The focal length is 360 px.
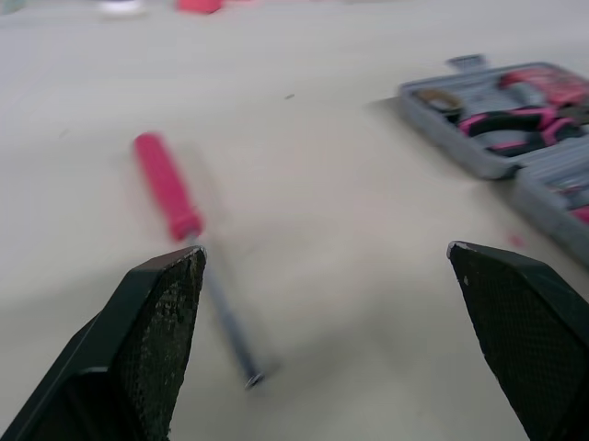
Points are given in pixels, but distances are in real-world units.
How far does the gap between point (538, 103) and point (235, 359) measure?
0.318 m

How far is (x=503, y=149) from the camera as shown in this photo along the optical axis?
0.244m

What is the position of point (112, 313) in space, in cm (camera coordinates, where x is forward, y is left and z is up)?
(6.3, 3.3, -1.6)

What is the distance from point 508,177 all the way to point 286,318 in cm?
17.9

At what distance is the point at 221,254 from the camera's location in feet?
0.605

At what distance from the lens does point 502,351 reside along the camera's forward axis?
79mm

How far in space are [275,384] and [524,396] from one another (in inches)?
3.47

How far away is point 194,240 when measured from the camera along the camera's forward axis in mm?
190

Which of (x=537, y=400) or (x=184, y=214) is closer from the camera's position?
(x=537, y=400)

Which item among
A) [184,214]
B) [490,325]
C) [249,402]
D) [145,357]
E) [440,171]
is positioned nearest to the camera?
[145,357]

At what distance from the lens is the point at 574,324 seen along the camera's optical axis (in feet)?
0.197

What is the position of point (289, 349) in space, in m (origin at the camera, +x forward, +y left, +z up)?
(0.148, 0.003, -0.052)

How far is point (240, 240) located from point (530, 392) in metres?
0.145

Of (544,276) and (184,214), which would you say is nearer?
(544,276)

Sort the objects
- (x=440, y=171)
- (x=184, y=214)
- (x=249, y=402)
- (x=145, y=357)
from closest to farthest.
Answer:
(x=145, y=357)
(x=249, y=402)
(x=184, y=214)
(x=440, y=171)

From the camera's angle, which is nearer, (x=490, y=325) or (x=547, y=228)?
(x=490, y=325)

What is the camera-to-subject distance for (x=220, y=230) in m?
0.195

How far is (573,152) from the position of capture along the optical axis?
24.3cm

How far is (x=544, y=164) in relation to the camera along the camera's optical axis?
228 millimetres

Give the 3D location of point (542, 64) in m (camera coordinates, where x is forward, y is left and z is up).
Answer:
(0.351, -0.240, 0.155)

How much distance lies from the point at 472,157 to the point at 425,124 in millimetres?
50

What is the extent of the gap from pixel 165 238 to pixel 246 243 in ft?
0.140

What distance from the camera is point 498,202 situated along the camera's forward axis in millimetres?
222
